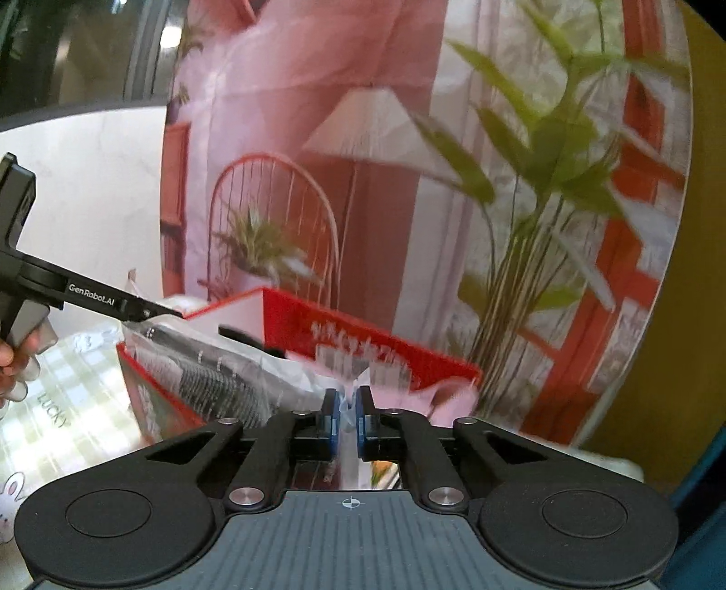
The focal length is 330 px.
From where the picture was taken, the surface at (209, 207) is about 0.764 m away.
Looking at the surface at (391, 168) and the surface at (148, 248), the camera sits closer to the surface at (391, 168).
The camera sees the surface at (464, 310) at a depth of 0.521 m.
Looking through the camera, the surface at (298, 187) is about 0.582 m away.
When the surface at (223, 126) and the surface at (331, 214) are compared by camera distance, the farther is the surface at (223, 126).
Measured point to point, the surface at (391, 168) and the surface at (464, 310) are 0.250 m apart.
